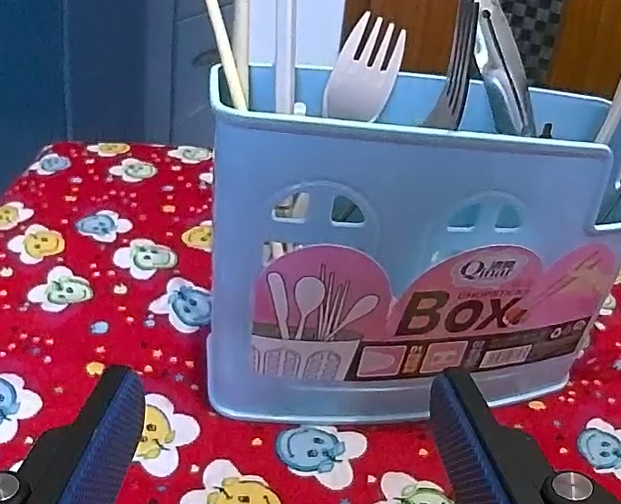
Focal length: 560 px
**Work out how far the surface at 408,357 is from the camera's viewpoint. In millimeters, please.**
Approx. 230 mm

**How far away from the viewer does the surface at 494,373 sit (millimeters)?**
Approx. 250 mm

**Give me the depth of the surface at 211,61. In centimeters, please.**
Approx. 132.3 cm

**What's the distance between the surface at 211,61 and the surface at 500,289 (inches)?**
Approx. 49.4 in

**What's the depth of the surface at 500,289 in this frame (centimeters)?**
Approx. 21.1 cm

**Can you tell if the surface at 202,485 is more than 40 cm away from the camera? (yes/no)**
No

